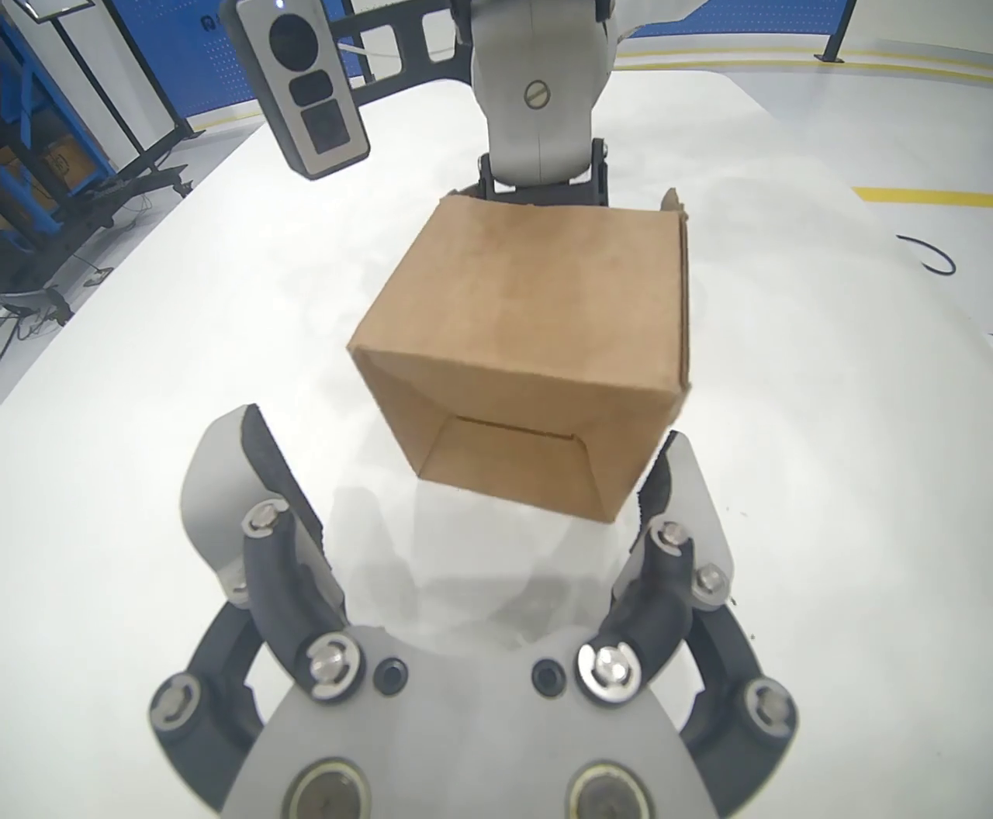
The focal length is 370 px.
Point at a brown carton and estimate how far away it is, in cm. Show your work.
Location: (527, 325)
Endpoints: (347, 346), (688, 360)
Size in pixels = √((688 - 347)² + (360 - 346)²) = 341 px
Physical size ≈ 8.6 cm
Distance from the camera = focal length · physical size / size in pixels = 370 · 8.6 / 341 = 9.3 cm
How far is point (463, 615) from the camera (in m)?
0.127
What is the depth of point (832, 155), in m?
1.370
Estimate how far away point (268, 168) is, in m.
0.375
